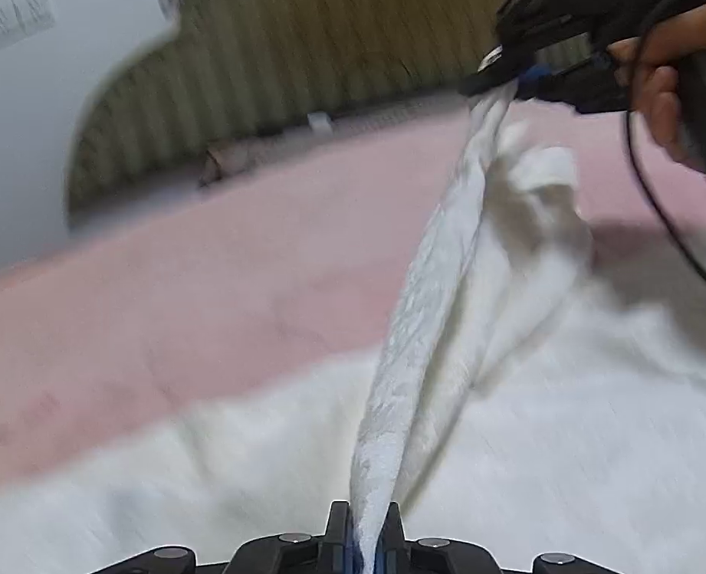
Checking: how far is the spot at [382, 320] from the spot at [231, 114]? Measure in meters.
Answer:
About 1.23 meters
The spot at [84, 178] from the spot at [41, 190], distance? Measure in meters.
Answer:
About 0.13 meters
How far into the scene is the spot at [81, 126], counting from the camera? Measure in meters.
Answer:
About 1.30 meters
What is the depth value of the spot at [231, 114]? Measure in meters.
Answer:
About 1.41 meters
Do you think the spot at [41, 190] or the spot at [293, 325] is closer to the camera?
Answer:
The spot at [293, 325]
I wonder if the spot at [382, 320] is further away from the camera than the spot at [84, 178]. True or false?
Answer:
False
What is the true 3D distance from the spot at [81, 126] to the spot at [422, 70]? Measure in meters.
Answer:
About 0.93 meters
